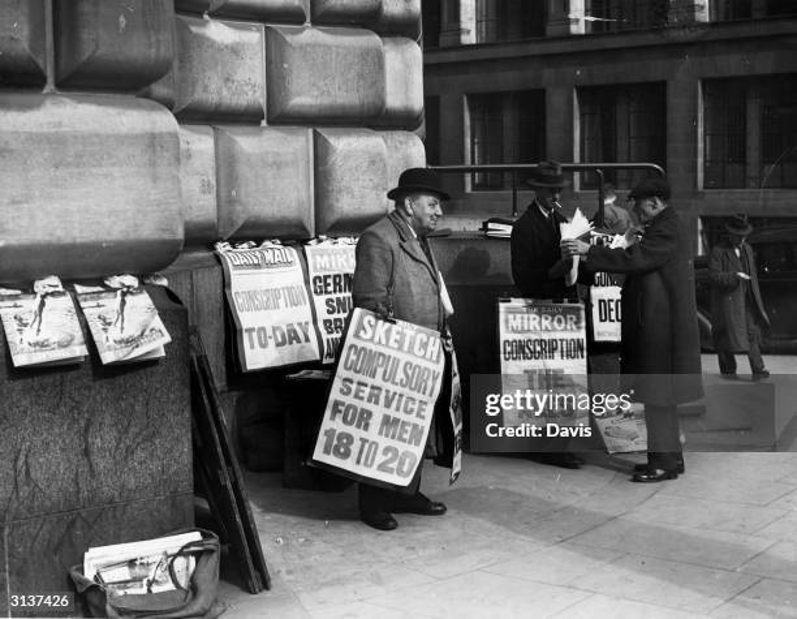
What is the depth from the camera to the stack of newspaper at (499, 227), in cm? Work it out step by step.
Opposite edges: (481, 225), (512, 230)
Actual size parallel to the image plane ≈ 22.1 cm
Size in the image = √((512 - 481)² + (230 - 225)²) = 31 px
Focal length ≈ 1430 px
Distance from the camera = focal length × actual size / size in the image = 1430 × 22.1 / 31 = 1019.5 cm
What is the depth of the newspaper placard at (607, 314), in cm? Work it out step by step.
Opposite edges: (605, 286), (605, 342)
Actual size parallel to the image plane ≈ 39.1 cm
Size in the image = 342 - 286 = 56 px
Distance from the camera = focal length × actual size / size in the image = 1430 × 39.1 / 56 = 998.4 cm
